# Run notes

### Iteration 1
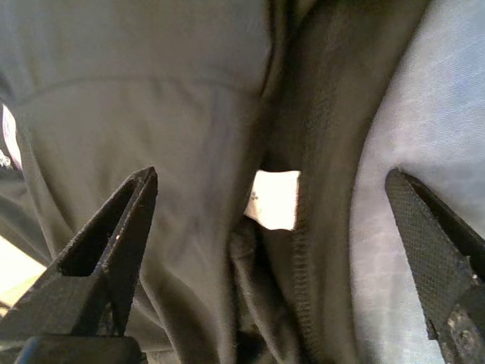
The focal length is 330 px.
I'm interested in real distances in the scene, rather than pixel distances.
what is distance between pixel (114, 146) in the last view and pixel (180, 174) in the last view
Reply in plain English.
In the real scene, pixel (114, 146) in the last view and pixel (180, 174) in the last view are separated by 50 mm, point to point.

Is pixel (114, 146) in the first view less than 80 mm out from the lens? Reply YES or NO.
NO


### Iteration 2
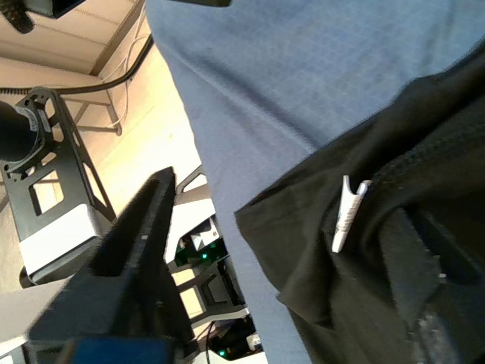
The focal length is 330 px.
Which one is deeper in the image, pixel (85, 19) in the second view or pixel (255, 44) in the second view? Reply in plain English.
Between pixel (255, 44) in the second view and pixel (85, 19) in the second view, the greater distance from the camera belongs to pixel (85, 19) in the second view.


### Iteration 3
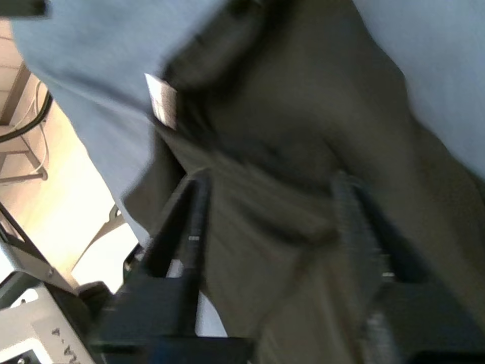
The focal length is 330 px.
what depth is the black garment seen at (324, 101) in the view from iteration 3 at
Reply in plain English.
The black garment seen at (324, 101) in the view from iteration 3 sits 203 mm from the camera.

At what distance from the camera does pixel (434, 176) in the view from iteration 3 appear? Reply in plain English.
The z-distance from the camera to pixel (434, 176) in the view from iteration 3 is 181 mm.

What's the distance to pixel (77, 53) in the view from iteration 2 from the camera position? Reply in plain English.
Pixel (77, 53) in the view from iteration 2 is at a depth of 1840 mm.

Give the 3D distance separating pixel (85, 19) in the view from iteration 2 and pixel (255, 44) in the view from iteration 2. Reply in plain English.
Between pixel (85, 19) in the view from iteration 2 and pixel (255, 44) in the view from iteration 2, the distance is 1797 mm.

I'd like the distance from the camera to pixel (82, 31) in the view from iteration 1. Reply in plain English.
The distance between the lens and pixel (82, 31) in the view from iteration 1 is 168 mm.

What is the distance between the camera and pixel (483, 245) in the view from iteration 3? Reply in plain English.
From where the picture was taken, pixel (483, 245) in the view from iteration 3 is about 174 mm away.

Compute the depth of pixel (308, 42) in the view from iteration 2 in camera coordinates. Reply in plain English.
The depth at pixel (308, 42) in the view from iteration 2 is 239 mm.

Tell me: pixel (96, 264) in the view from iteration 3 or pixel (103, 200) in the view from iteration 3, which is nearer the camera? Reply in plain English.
Looking at pixel (96, 264) in the view from iteration 3 and pixel (103, 200) in the view from iteration 3, the camera sits closer to pixel (96, 264) in the view from iteration 3.

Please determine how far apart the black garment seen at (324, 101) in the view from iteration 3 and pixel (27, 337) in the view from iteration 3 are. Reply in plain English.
As the crow flies, the black garment seen at (324, 101) in the view from iteration 3 to pixel (27, 337) in the view from iteration 3 is 441 mm.

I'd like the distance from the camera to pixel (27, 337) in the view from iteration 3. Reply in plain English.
Pixel (27, 337) in the view from iteration 3 lies at roughly 398 mm from the camera.

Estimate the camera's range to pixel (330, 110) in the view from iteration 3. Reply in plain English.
Pixel (330, 110) in the view from iteration 3 lies at roughly 201 mm from the camera.

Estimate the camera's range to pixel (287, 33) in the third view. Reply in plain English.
The z-distance from the camera to pixel (287, 33) in the third view is 209 mm.

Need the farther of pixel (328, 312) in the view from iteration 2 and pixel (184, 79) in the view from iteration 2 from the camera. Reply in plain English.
Depth comparison of pixel (328, 312) in the view from iteration 2 and pixel (184, 79) in the view from iteration 2: the farther is pixel (184, 79) in the view from iteration 2.

